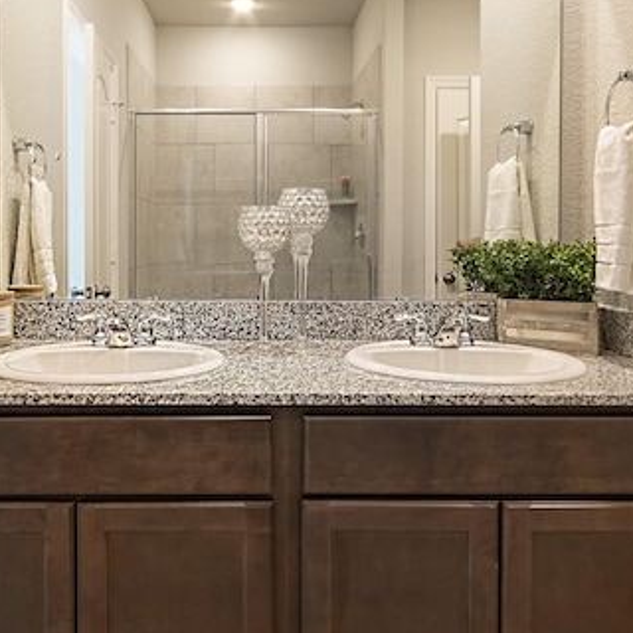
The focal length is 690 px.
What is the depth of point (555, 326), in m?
1.709
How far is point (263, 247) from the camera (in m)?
1.870
